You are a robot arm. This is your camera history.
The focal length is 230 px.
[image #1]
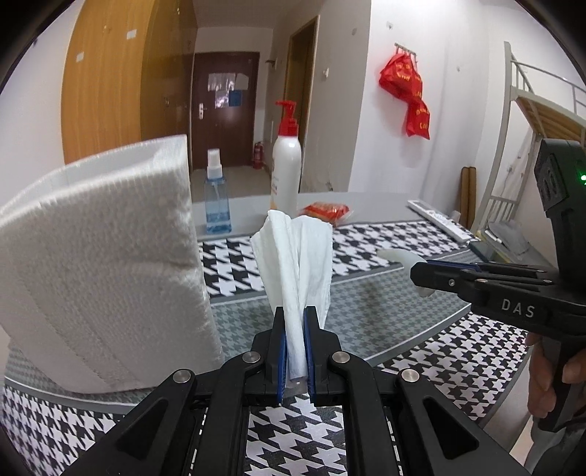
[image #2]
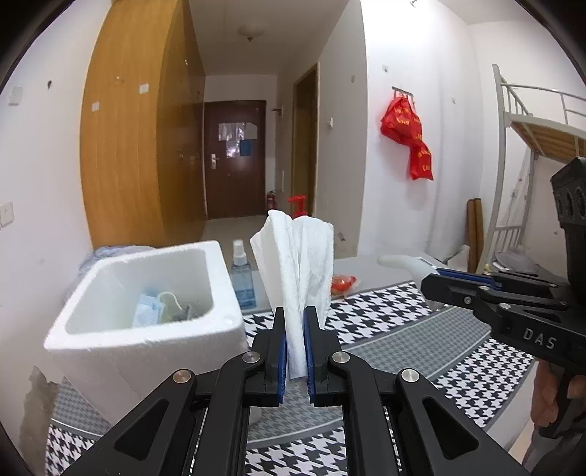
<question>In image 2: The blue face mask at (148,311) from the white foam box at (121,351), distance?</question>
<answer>roughly 5.4 inches</answer>
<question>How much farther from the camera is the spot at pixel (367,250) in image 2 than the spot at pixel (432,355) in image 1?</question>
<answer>54.4 inches</answer>
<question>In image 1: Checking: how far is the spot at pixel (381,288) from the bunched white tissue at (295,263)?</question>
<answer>roughly 6.9 inches</answer>
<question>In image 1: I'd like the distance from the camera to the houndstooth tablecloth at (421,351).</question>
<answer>roughly 7.4 inches</answer>
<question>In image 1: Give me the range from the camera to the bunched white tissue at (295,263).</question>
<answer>roughly 5.2 inches</answer>
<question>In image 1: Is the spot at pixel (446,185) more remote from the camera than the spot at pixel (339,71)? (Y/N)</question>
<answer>Y</answer>
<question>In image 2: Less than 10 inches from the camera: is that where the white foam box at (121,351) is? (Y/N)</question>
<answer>Y</answer>
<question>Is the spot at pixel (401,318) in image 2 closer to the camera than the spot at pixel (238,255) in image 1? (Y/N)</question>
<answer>N</answer>
